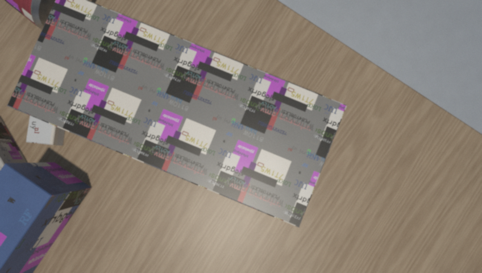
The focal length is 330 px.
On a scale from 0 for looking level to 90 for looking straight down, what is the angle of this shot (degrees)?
about 86°
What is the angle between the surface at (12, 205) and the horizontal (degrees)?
about 0°
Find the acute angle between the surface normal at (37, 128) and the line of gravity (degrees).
about 0°
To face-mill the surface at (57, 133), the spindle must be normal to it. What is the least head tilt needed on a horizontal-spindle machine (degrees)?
about 1°
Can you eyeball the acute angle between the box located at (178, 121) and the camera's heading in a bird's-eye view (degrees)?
about 68°
